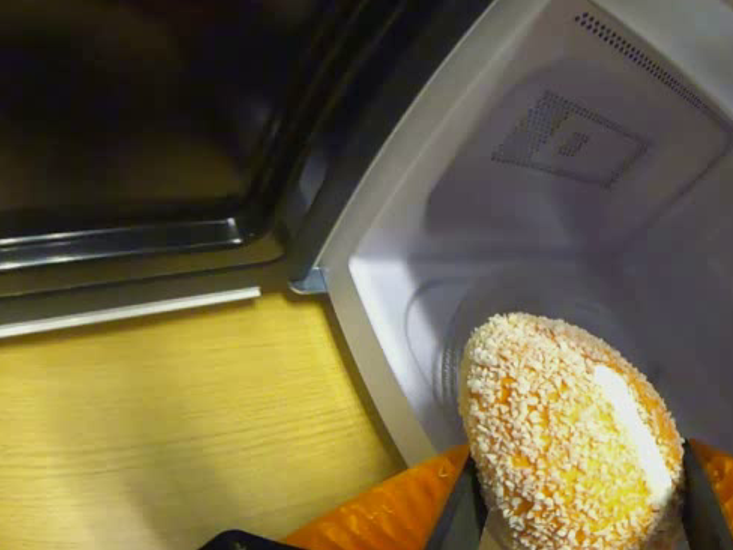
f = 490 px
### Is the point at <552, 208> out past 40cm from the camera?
No

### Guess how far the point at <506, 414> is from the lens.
12.0cm

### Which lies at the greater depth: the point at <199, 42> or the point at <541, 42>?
The point at <541, 42>

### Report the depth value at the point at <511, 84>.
17.9cm

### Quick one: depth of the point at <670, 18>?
9.7cm

